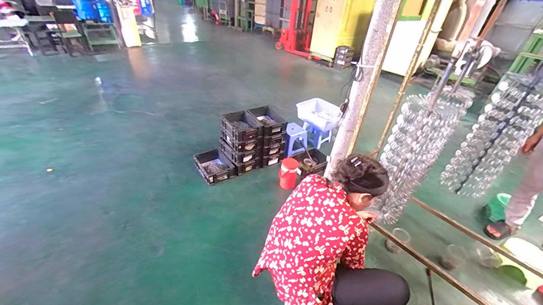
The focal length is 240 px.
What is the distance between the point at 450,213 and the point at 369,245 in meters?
0.888

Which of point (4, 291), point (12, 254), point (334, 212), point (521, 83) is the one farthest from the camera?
point (12, 254)

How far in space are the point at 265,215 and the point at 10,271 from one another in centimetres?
154.4

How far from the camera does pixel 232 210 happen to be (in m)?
1.814

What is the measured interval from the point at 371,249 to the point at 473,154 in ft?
2.966

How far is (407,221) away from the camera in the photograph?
196.5 cm

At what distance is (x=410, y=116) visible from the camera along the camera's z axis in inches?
45.20

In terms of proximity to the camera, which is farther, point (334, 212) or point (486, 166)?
point (486, 166)

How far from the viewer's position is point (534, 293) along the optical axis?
148.2 centimetres

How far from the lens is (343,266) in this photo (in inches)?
44.85

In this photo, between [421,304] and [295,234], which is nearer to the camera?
[295,234]

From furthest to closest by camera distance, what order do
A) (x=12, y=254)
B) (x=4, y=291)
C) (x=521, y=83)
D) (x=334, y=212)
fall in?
(x=12, y=254), (x=4, y=291), (x=521, y=83), (x=334, y=212)

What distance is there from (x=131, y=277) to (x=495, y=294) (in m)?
2.205

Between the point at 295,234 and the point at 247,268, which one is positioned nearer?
the point at 295,234

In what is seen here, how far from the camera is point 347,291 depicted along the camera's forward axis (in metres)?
1.008

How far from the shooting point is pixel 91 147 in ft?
7.640

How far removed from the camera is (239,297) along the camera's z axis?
4.370ft

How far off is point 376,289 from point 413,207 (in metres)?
1.201

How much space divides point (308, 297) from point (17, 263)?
1.727 meters

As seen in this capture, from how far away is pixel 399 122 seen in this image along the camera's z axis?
3.939 feet

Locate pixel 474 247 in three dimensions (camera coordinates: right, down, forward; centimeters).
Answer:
(143.1, 67.1, 166.2)

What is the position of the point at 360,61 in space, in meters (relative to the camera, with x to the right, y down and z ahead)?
(0.514, -0.525, 1.366)

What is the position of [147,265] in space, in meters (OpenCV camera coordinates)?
(-0.762, 0.697, 1.458)
